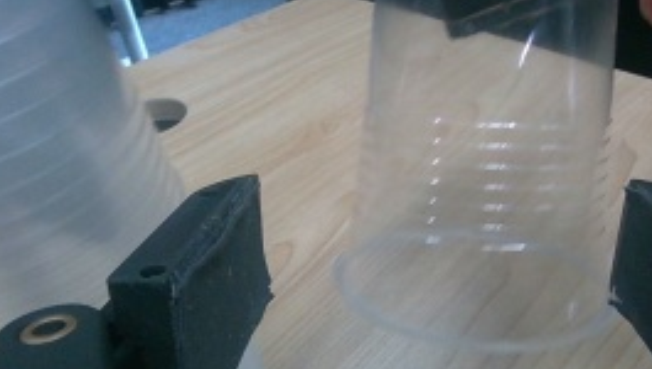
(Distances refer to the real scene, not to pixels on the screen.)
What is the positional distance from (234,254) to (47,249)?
33 mm

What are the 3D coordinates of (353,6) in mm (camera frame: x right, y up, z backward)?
(27, 169, -511)

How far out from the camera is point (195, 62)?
1.443ft

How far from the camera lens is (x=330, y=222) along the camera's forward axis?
0.897ft

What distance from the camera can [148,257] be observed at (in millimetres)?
74

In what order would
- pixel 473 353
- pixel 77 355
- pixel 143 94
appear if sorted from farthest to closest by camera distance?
1. pixel 143 94
2. pixel 473 353
3. pixel 77 355

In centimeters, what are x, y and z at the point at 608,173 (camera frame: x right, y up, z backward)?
(15.8, 0.6, -28.2)

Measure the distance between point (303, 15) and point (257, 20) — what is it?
0.139 feet

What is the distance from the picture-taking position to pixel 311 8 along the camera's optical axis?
51.5cm

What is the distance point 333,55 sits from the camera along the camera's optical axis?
43.1cm

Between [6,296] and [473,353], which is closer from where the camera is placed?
[6,296]

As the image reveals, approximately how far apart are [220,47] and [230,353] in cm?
40.7

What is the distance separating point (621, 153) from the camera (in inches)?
11.65

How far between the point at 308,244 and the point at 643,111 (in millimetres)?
239

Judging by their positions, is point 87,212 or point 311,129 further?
point 311,129

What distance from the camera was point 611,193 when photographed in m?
0.27

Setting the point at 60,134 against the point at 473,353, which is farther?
the point at 473,353

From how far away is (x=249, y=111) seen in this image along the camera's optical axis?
0.37 m

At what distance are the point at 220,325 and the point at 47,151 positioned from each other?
0.130 feet

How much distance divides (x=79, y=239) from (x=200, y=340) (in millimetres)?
37

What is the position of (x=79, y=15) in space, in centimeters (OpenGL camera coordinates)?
(-4.0, 2.8, -9.4)

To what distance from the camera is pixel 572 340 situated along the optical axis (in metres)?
0.20

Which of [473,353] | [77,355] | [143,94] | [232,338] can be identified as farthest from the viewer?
[143,94]
